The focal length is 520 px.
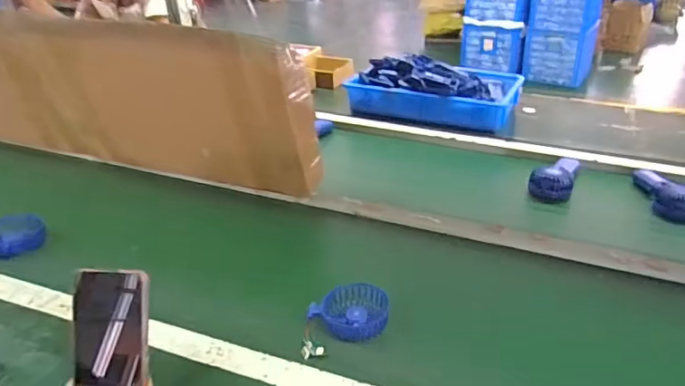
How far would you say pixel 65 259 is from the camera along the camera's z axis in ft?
2.86

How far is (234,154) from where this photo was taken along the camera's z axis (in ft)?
3.21

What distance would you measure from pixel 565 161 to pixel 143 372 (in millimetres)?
838

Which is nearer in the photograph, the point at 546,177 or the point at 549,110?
the point at 546,177

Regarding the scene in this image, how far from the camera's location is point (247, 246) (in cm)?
92.2

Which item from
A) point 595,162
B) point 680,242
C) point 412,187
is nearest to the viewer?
point 680,242

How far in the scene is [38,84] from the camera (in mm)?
1055

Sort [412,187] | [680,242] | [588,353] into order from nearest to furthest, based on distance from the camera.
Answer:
[588,353], [680,242], [412,187]

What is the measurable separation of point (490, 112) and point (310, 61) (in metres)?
0.66

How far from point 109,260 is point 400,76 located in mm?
756

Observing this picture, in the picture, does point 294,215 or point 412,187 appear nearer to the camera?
point 294,215

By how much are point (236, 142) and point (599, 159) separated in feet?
2.41

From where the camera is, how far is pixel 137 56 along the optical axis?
0.92 m

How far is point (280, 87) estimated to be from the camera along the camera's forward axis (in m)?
0.83

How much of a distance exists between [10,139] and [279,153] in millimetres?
659

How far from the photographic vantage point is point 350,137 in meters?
1.57

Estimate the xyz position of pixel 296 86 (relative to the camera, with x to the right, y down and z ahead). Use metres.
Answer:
(-0.067, -0.166, 0.839)

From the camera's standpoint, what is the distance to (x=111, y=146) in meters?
1.12

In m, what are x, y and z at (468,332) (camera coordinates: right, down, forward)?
(0.215, 0.236, 0.851)

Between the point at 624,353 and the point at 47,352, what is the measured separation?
2.648 feet

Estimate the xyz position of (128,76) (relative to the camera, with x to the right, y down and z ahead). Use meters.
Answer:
(-0.355, -0.197, 0.959)

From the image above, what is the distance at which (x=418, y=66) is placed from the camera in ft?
4.21
